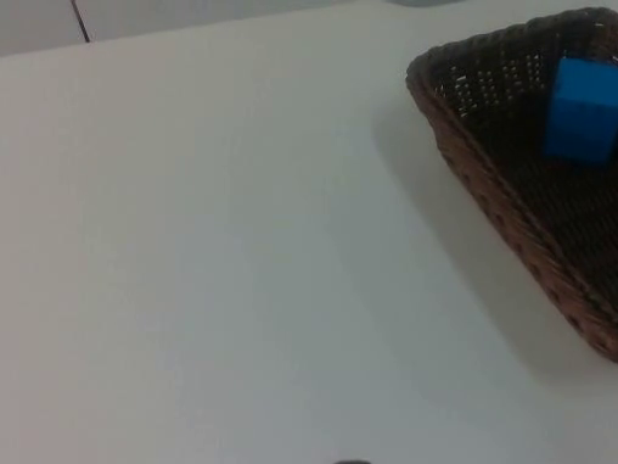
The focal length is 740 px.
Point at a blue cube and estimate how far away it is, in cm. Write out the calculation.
Position in the image: (589, 110)
Edge pixels: (577, 160), (596, 61)
Apparent size = √((596 - 577)² + (160 - 61)²) = 101 px
Real size ≈ 7.1 cm
Depth = focal length × real size / apparent size = 740 × 7.1 / 101 = 52.0 cm
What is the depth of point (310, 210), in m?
0.555
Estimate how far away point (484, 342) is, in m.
0.478
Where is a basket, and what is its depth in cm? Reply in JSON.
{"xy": [512, 240], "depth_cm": 51.2}
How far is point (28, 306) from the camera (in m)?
0.501
